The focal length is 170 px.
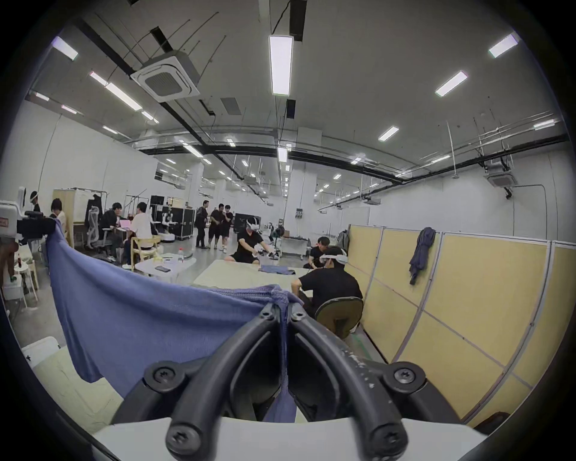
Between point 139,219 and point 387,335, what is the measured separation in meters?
3.961

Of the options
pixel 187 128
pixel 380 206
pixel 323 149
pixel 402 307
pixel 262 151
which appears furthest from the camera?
pixel 380 206

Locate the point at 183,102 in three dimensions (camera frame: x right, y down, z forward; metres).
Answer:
(-3.933, -4.832, 4.377)

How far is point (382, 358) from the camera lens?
1.270 metres

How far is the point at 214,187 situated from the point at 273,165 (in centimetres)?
306.9

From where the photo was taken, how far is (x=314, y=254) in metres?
3.338

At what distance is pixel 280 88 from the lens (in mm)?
2047

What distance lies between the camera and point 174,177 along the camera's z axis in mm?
7034

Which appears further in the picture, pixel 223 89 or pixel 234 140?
pixel 234 140

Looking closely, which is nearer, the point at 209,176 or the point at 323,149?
the point at 323,149

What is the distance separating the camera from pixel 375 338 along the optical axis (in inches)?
60.14

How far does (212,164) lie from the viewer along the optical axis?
7.354 m

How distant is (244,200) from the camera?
301.04 inches

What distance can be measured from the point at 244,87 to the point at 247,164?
390.3 cm

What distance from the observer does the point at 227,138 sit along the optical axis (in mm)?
5806

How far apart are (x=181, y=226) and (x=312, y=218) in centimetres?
499.7

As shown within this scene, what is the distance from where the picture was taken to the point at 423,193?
5.877 m

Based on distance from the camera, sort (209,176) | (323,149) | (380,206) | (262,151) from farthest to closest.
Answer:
1. (380,206)
2. (209,176)
3. (323,149)
4. (262,151)

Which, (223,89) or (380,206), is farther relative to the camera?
(380,206)

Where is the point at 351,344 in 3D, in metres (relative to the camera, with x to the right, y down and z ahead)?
(0.725, 1.309, 1.590)

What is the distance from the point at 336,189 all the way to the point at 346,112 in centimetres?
376.4

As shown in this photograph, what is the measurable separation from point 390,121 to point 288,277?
19.904ft

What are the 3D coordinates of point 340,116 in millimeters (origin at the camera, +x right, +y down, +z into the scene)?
(1863, -4067, 5009)
